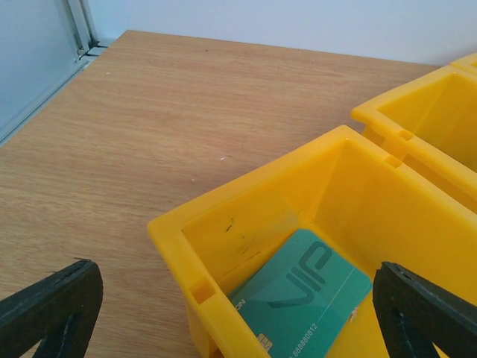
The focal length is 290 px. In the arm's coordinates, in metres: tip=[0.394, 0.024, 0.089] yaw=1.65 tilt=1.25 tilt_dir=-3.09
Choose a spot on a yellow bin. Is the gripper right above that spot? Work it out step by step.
Yellow bin: pixel (338, 186)
Going straight down, the gripper lands at: (227, 349)
Gap right in the image ≈ 0.060 m
Gap up in the image ≈ 0.073 m
Image right, in the arm's axes = (cos(yaw), sin(yaw)) = (cos(1.65), sin(1.65)) = (-0.079, 0.997)
Image up, in the arm's axes = (-sin(yaw), cos(yaw)) = (-0.997, -0.079)
Move = gap right * image right + gap up * image up = 0.060 * (-0.079, 0.997) + 0.073 * (-0.997, -0.079) = (-0.078, 0.054) m
Target = tip + move = (0.394, 0.024) + (-0.078, 0.054) = (0.316, 0.078) m
Distance to move = sqrt((-0.078)^2 + 0.054^2) = 0.095 m
Lined up (within 0.02 m)? 0.095 >= 0.02, so no
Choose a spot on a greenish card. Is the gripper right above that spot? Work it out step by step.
Greenish card: pixel (297, 303)
Going straight down, the gripper lands at: (227, 349)
Gap right in the image ≈ 0.038 m
Gap up in the image ≈ 0.022 m
Image right, in the arm's axes = (cos(yaw), sin(yaw)) = (cos(1.65), sin(1.65)) = (-0.079, 0.997)
Image up, in the arm's axes = (-sin(yaw), cos(yaw)) = (-0.997, -0.079)
Move = gap right * image right + gap up * image up = 0.038 * (-0.079, 0.997) + 0.022 * (-0.997, -0.079) = (-0.025, 0.036) m
Target = tip + move = (0.394, 0.024) + (-0.025, 0.036) = (0.369, 0.060) m
Distance to move = sqrt((-0.025)^2 + 0.036^2) = 0.044 m
Lined up (within 0.02 m)? 0.044 >= 0.02, so no
